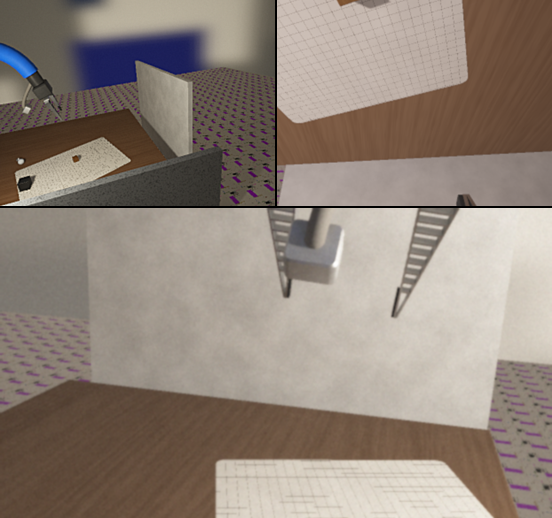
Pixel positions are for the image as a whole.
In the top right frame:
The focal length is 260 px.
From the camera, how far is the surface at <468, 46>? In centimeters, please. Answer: 38.0
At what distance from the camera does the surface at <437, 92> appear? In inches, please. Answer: 17.6
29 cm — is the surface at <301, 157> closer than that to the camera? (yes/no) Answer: no
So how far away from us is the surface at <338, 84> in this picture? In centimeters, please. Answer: 40.1
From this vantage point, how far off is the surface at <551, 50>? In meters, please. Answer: 0.410
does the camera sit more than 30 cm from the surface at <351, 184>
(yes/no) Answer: yes
